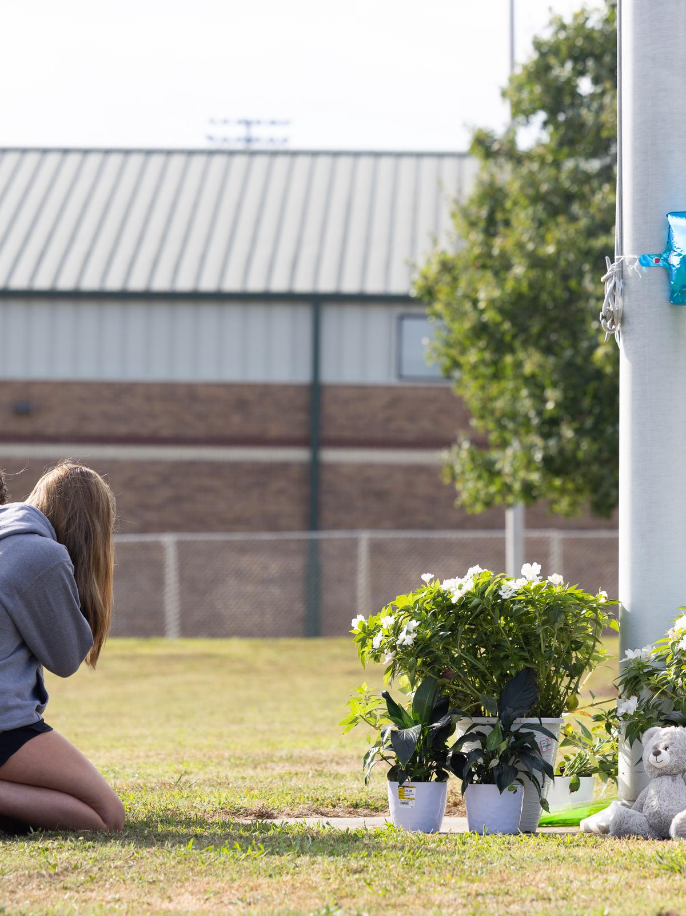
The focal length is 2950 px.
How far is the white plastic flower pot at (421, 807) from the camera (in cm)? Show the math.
Edge pixels: (388, 806), (445, 806)
Actual size ≈ 22.8 cm
Size in pixels = 445 − 388 = 57 px
Depth = focal length × actual size / size in pixels = 2950 × 22.8 / 57 = 1180.0 cm
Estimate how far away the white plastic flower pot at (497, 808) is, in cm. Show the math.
Edge pixels: (465, 808), (521, 808)
Actual size ≈ 22.0 cm
Size in pixels = 521 − 465 = 56 px
Depth = focal length × actual size / size in pixels = 2950 × 22.0 / 56 = 1158.9 cm
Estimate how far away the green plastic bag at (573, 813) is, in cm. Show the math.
Edge pixels: (540, 817), (615, 799)
Actual size ≈ 32.9 cm
Size in pixels = √((615 − 540)² + (817 − 799)²) = 77 px
Depth = focal length × actual size / size in pixels = 2950 × 32.9 / 77 = 1260.5 cm
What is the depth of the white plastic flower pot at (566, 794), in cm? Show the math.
Edge pixels: (545, 796), (593, 795)
Actual size ≈ 21.2 cm
Size in pixels = √((593 − 545)² + (796 − 795)²) = 48 px
Depth = focal length × actual size / size in pixels = 2950 × 21.2 / 48 = 1302.9 cm
